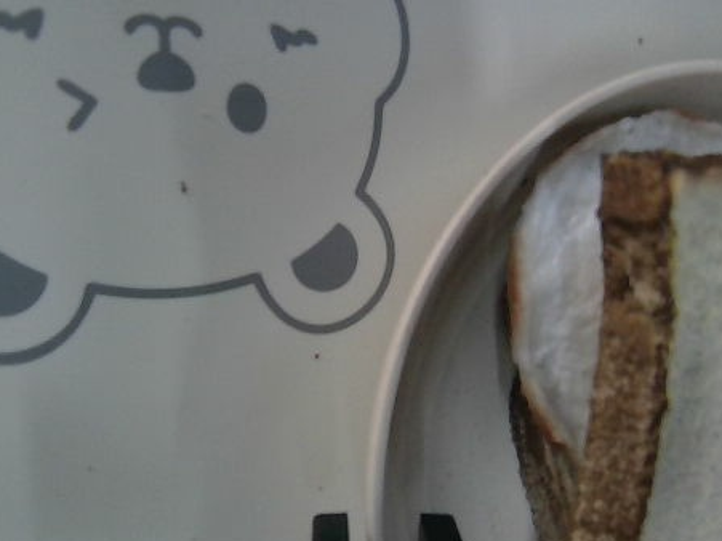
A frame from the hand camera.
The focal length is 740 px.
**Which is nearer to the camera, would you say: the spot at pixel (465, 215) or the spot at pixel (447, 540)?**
The spot at pixel (447, 540)

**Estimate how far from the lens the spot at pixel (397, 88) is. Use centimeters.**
Approximately 17.9 cm

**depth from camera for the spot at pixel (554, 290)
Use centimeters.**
Approximately 16.5 cm

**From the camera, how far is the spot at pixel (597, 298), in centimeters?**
Approximately 15.8 cm

